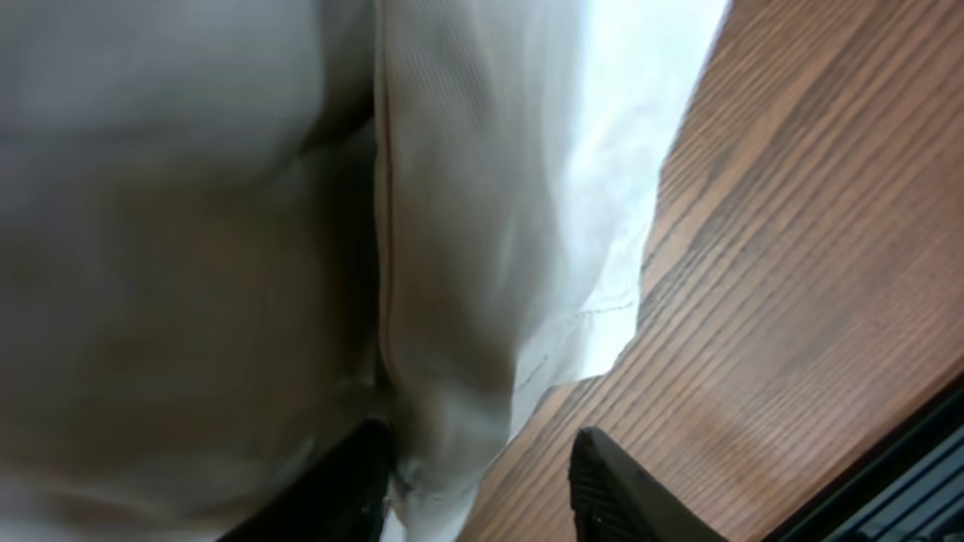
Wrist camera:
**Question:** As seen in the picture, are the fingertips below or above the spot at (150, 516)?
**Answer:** Above

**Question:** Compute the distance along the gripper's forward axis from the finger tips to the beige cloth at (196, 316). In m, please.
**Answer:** Approximately 0.078 m

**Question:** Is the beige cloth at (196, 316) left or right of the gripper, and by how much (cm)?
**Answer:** 10.2 cm to the left

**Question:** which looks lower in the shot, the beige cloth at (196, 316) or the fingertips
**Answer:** The fingertips

